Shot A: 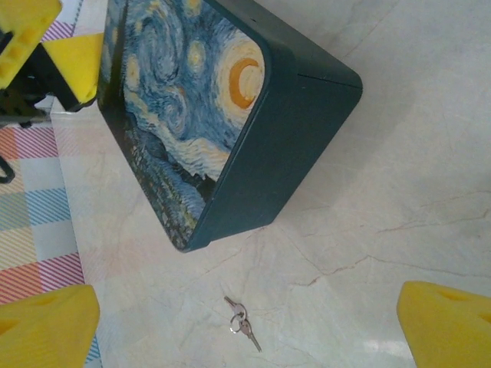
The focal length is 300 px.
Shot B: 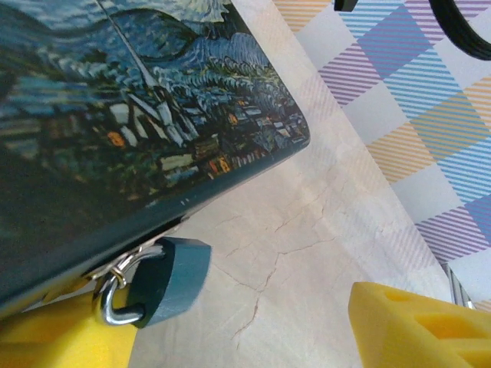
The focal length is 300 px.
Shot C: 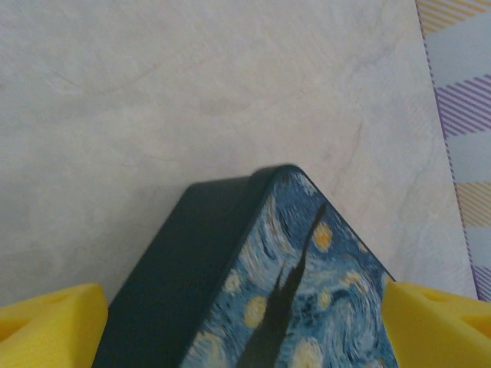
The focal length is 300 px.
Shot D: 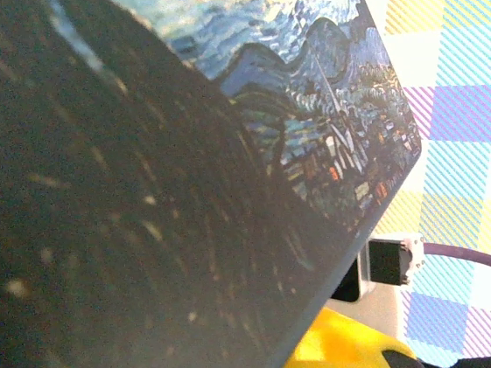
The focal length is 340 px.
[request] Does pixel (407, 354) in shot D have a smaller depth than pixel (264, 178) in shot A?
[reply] yes
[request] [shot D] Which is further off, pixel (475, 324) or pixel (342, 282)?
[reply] pixel (475, 324)
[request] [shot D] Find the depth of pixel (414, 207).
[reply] 22.8 inches
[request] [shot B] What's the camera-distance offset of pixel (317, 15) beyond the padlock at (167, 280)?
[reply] 19.4 inches
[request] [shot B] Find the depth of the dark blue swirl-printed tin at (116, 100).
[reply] 2.5 inches
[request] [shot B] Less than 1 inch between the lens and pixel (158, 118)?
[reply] no
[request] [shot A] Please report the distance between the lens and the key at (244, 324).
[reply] 10.4 inches
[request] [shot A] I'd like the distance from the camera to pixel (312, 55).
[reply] 5.6 inches
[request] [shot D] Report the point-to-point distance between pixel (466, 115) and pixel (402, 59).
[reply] 5.4 inches
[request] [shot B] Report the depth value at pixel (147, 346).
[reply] 4.3 inches
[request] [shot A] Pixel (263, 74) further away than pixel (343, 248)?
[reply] no
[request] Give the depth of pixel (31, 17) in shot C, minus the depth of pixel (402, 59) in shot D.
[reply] -17.3 inches
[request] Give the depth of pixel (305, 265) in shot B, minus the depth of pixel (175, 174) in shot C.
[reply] 1.4 inches
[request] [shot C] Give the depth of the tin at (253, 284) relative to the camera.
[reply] 4.3 inches
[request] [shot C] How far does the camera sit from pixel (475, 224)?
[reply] 21.6 inches
